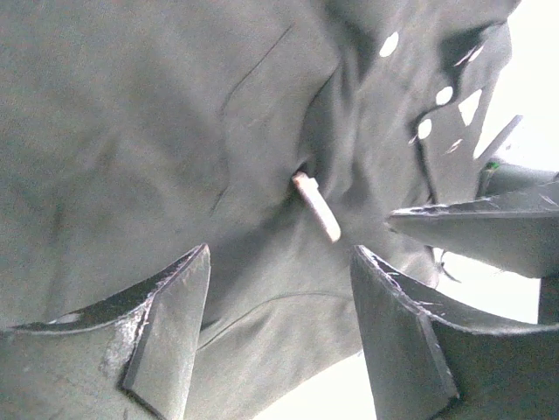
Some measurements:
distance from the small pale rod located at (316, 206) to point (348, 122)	0.051 metres.
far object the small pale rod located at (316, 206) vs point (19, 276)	The small pale rod located at (316, 206).
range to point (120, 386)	0.069 metres.
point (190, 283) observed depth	0.119 metres.
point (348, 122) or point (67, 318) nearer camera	Point (67, 318).
